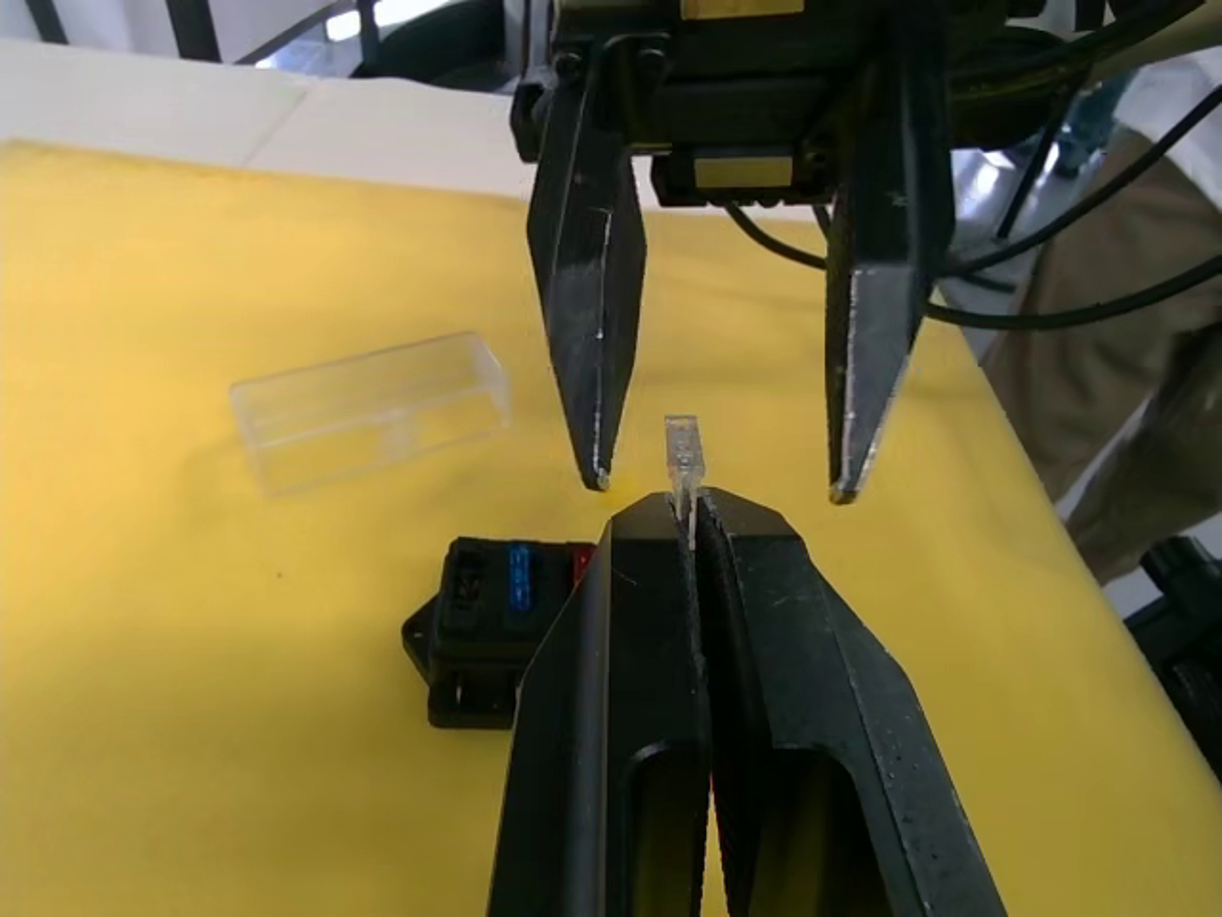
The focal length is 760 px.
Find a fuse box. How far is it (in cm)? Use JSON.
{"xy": [485, 621], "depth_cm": 19.7}
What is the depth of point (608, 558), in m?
0.074
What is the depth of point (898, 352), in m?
0.101
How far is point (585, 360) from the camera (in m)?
0.108
